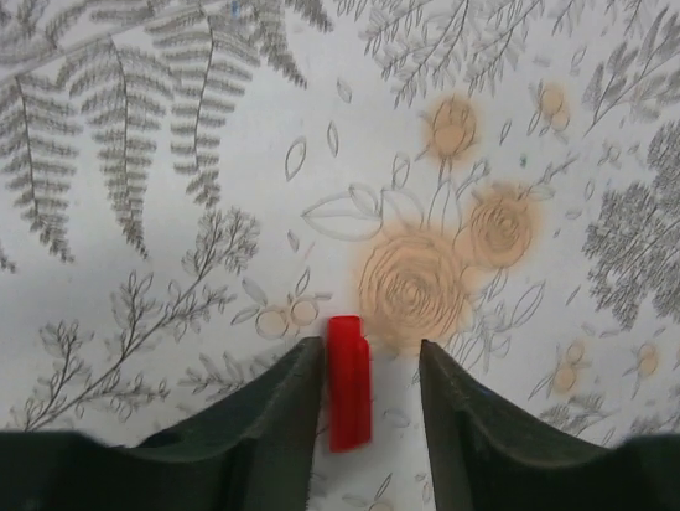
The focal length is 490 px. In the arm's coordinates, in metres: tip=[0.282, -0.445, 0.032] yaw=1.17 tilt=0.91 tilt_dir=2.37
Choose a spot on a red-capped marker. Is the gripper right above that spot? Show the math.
Red-capped marker: pixel (347, 345)
Where the gripper would land: (364, 350)
Gap right in the image ≈ -0.005 m
Gap up in the image ≈ 0.002 m
Image right, in the arm's axes = (cos(yaw), sin(yaw)) = (cos(1.17), sin(1.17)) = (0.390, 0.921)
Image up, in the arm's axes = (-sin(yaw), cos(yaw)) = (-0.921, 0.390)
Move = gap right × image right + gap up × image up = -0.005 × (0.390, 0.921) + 0.002 × (-0.921, 0.390) = (-0.004, -0.004) m
New position = tip + move = (0.282, -0.445) + (-0.004, -0.004) = (0.278, -0.449) m
Length of the move = √((-0.004)² + (-0.004)²) = 0.006 m
Lined up (within 0.02 m)? 0.006 < 0.02, so yes
